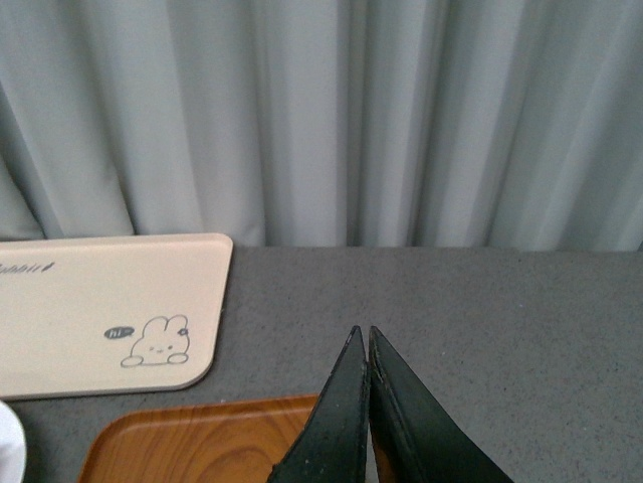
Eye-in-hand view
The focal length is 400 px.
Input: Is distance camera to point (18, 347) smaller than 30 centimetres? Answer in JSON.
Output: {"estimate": false}
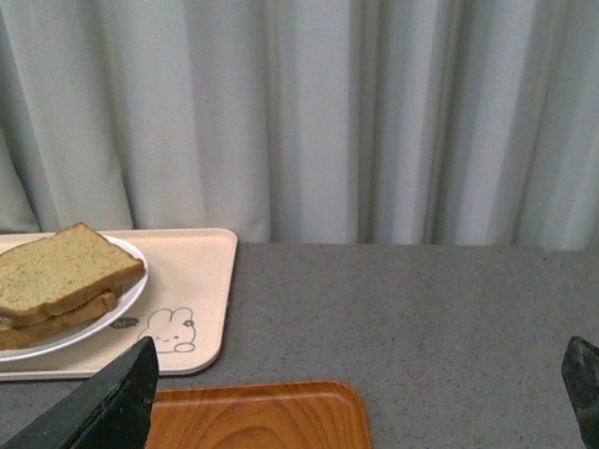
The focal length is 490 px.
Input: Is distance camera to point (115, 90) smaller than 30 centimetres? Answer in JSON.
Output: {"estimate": false}
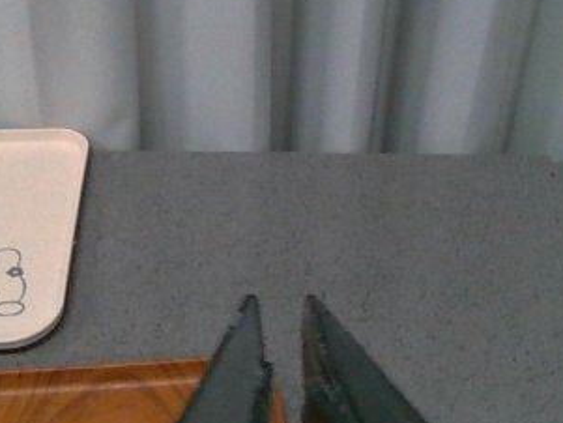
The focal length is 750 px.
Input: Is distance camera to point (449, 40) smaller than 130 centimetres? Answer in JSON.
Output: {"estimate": true}
